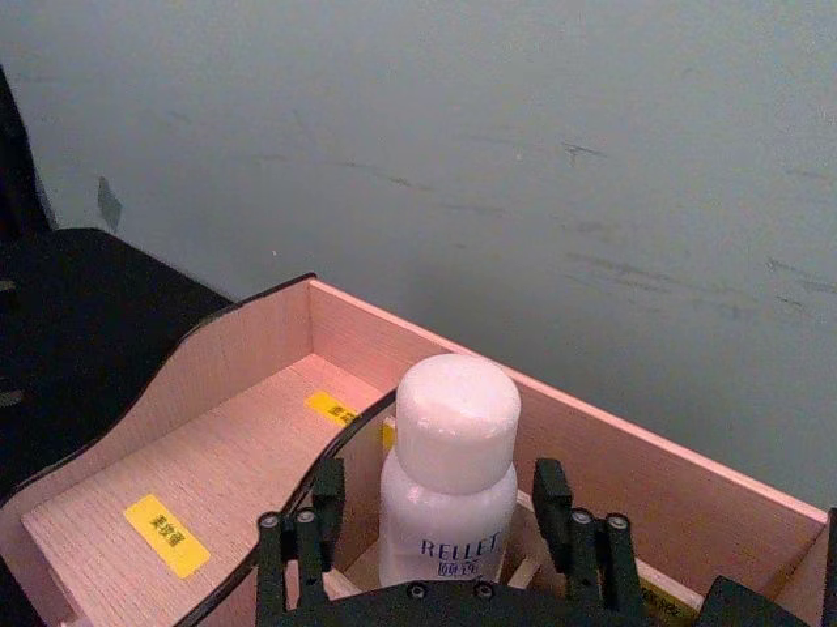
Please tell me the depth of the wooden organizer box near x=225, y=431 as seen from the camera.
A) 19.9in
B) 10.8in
B)
